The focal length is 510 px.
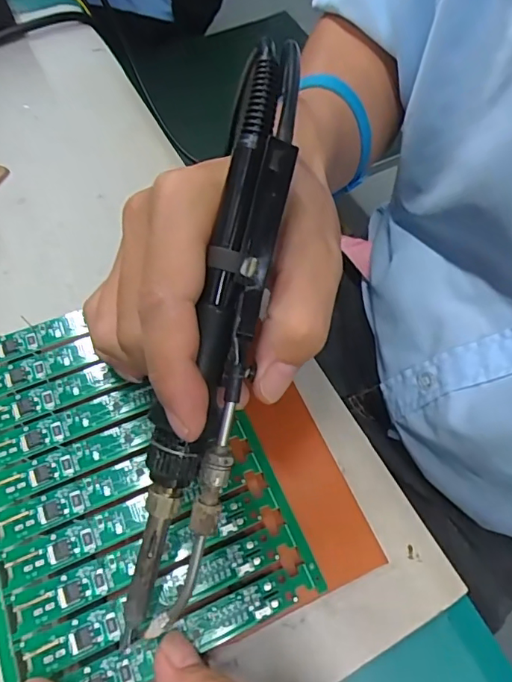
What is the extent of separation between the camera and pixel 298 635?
205 mm

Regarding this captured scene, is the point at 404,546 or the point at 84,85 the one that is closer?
the point at 404,546

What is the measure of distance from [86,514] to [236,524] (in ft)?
0.21

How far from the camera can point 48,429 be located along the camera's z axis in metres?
0.23

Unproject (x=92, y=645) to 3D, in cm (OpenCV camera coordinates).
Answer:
(-6.1, 11.3, 19.0)

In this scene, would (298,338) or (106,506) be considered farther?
(106,506)

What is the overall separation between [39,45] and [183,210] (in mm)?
302

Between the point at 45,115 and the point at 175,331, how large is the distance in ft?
0.87

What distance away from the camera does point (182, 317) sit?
0.17 m

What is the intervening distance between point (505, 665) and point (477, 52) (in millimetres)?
286

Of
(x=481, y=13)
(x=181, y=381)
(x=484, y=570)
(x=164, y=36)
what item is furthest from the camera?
(x=164, y=36)

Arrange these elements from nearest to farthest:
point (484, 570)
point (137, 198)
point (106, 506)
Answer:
point (137, 198) → point (106, 506) → point (484, 570)

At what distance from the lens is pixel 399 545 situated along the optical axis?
222mm

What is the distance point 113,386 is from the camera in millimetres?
240

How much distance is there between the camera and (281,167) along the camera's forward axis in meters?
0.17

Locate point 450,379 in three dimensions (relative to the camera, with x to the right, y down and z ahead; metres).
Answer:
(0.128, 0.025, 0.337)

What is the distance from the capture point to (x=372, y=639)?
7.96 inches

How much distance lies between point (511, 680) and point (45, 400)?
0.23 meters

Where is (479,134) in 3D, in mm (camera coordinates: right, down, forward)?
(121, -111, 275)

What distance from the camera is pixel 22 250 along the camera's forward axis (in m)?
0.30

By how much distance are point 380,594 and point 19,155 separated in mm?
324

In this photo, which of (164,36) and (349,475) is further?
(164,36)

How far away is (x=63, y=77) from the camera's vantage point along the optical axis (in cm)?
36.3
